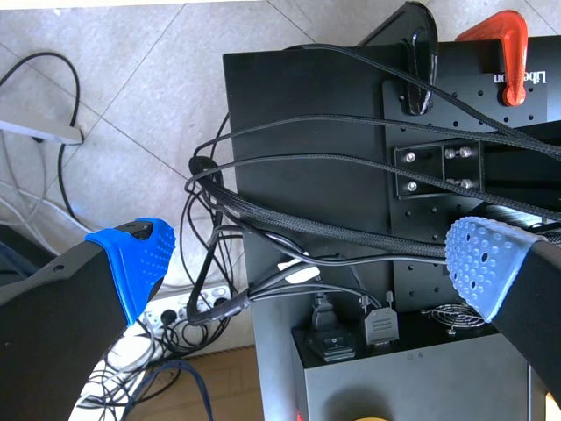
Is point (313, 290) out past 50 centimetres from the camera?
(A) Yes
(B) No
B

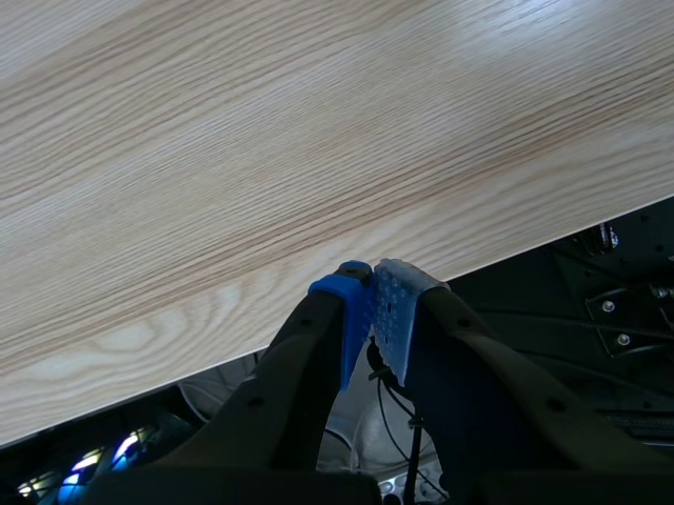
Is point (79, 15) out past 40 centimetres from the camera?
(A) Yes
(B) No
B

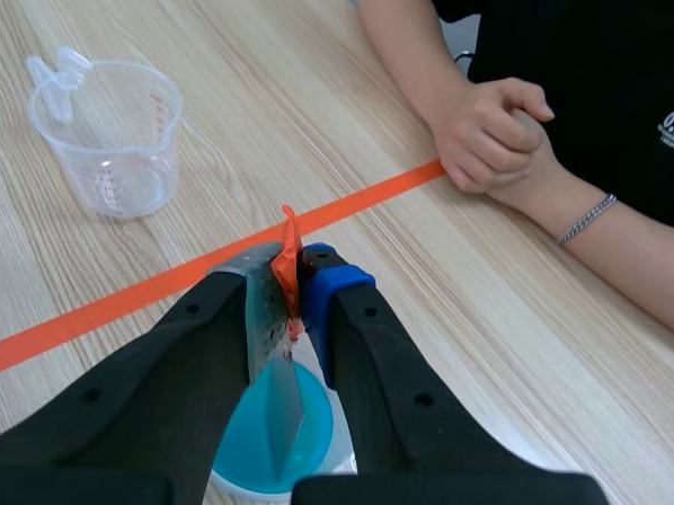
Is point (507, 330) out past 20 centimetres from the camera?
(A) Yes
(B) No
A

